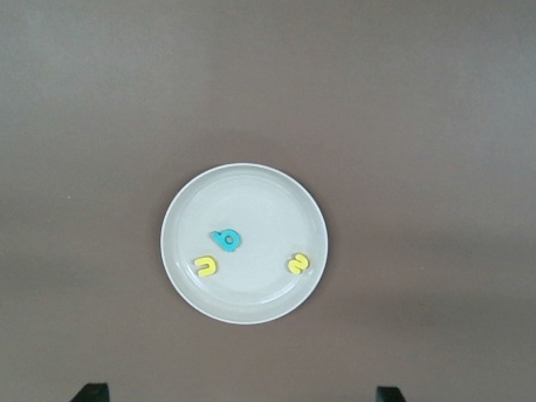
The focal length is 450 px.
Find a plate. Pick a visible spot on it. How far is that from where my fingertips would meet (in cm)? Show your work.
Where the fingertips would meet: pixel (247, 396), depth ≈ 16.4 cm
Plate: pixel (244, 242), depth ≈ 55.8 cm
Forward = object depth − fingertip depth = 55.8 − 16.4 = 39.4 cm
Right of the fingertips ≈ -3.0 cm
Down from the fingertips ≈ -4.7 cm
Distance = √(forward² + right² + down²) = √(39.4² + (-3.0)² + (-4.7)²) = 39.8 cm
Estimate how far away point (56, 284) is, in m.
0.578
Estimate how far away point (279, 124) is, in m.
0.531
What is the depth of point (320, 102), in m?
0.525
